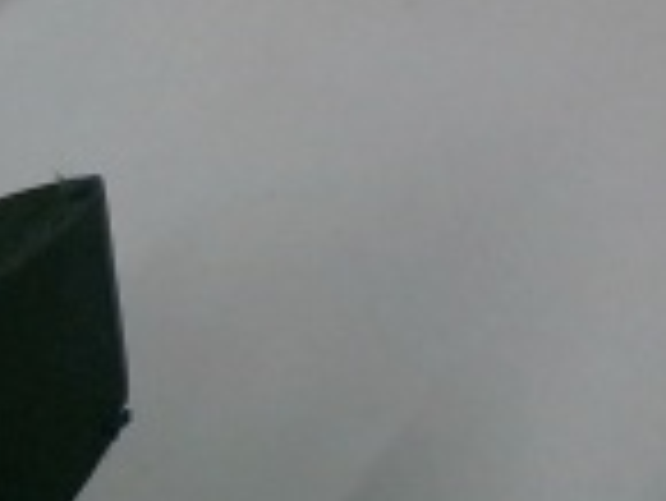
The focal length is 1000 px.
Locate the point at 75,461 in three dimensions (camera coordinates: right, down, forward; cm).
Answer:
(-2.0, 1.6, 8.6)

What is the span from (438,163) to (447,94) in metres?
0.02

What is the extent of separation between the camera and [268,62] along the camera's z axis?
18.3cm

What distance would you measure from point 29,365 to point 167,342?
0.07m

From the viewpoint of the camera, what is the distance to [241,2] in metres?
0.19

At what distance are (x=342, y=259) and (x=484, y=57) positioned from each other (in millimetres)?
51

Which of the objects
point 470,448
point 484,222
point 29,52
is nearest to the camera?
point 470,448

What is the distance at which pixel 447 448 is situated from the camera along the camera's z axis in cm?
14.1

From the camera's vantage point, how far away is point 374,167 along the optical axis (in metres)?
0.17

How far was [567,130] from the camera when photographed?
0.563 ft

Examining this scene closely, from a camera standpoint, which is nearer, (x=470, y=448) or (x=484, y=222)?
(x=470, y=448)

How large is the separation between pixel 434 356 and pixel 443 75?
5.7 cm

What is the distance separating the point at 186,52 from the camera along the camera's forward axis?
18.5 cm

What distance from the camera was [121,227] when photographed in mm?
163

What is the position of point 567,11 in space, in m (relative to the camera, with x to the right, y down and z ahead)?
(0.046, -0.047, 0.189)

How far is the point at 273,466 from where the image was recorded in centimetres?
14.1

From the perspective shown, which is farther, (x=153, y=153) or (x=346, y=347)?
(x=153, y=153)

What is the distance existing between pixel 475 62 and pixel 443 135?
0.063 ft

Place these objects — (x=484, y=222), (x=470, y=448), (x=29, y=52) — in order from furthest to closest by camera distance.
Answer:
(x=29, y=52) → (x=484, y=222) → (x=470, y=448)

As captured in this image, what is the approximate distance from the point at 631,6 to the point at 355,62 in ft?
0.19

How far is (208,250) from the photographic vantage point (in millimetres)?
161

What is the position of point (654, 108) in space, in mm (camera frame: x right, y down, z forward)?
(59, -26, 174)

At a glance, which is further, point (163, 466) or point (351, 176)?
point (351, 176)
